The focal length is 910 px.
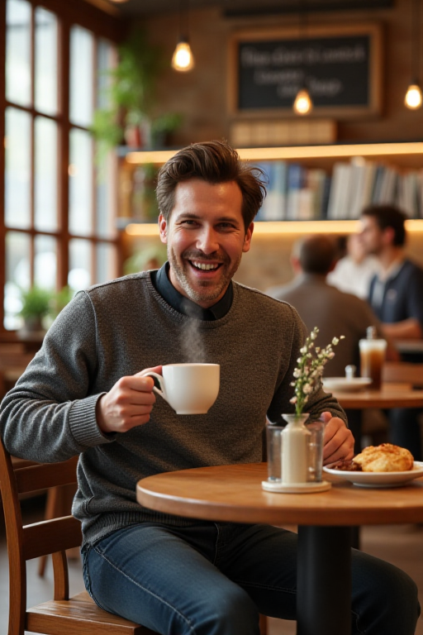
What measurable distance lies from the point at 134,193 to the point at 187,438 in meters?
5.31

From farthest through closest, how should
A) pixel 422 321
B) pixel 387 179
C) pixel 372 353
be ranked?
pixel 387 179 > pixel 422 321 > pixel 372 353

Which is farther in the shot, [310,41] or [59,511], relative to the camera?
[310,41]

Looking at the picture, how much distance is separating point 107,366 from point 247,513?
2.00 feet

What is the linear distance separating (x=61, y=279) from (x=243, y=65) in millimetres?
2162

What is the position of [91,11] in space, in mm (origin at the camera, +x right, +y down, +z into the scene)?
(-883, -2243, 6688)

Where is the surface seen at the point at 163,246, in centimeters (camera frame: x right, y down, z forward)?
(-38, -55, 710)

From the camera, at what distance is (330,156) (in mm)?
6660

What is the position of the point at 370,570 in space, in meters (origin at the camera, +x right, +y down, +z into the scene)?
(0.29, 0.47, 1.68)

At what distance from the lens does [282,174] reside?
6.58 meters

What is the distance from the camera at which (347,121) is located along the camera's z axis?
6.68 metres

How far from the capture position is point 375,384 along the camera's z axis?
11.5ft

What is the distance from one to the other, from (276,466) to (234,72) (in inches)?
229

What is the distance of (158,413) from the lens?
1771mm

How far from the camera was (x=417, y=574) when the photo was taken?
365 centimetres

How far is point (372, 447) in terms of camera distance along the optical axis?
1576 mm

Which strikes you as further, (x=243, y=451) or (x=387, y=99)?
(x=387, y=99)

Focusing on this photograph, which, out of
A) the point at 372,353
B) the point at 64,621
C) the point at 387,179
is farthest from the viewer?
the point at 387,179

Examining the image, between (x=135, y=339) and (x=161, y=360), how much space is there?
0.07 metres

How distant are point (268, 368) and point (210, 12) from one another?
5.65 metres

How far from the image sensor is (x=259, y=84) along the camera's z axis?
6.84 m

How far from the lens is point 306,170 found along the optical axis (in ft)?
21.8

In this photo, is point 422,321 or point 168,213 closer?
point 168,213
